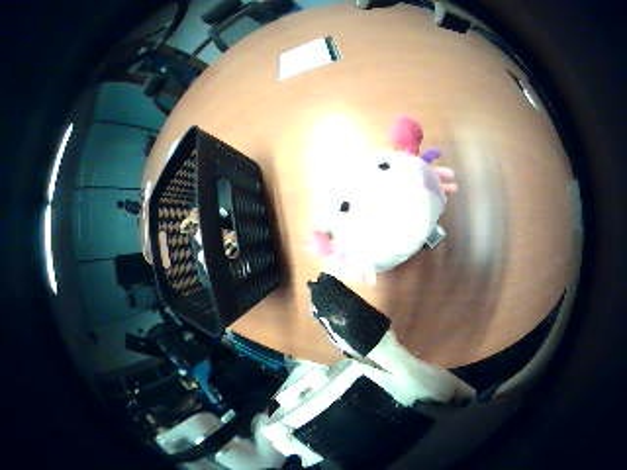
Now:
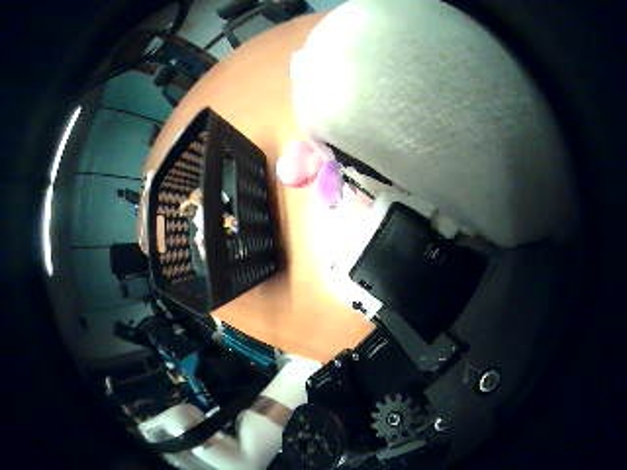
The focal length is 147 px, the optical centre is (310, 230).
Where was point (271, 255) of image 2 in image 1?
[274, 269]
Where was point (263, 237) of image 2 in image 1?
[264, 252]
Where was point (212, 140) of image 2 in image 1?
[203, 159]
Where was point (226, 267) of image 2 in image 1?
[230, 290]
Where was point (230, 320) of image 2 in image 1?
[238, 331]
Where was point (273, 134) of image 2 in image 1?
[267, 145]
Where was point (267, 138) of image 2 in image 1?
[261, 150]
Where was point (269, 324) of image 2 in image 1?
[276, 333]
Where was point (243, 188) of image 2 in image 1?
[240, 204]
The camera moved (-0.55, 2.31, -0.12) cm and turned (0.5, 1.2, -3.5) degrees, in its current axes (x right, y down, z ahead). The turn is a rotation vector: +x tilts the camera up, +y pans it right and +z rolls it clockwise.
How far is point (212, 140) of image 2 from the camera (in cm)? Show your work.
Same point in image 1: (203, 159)
Lens distortion: too large to triangulate
Estimated depth: about 13.7 cm
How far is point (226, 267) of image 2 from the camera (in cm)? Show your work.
Same point in image 1: (230, 290)
Lens distortion: too large to triangulate
Estimated depth: about 14.6 cm
